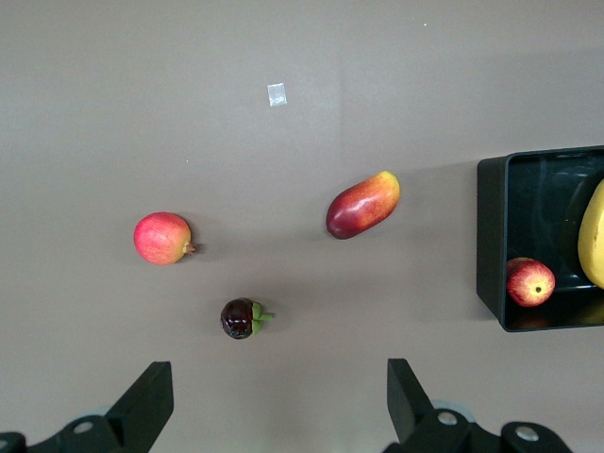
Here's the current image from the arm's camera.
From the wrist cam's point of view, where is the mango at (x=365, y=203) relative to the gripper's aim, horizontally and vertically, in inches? right: 3.7 in, up: 2.7 in
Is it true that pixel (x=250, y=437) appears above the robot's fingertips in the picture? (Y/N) N
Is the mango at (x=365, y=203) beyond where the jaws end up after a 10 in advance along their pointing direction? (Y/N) Y
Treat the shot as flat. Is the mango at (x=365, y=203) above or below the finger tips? above
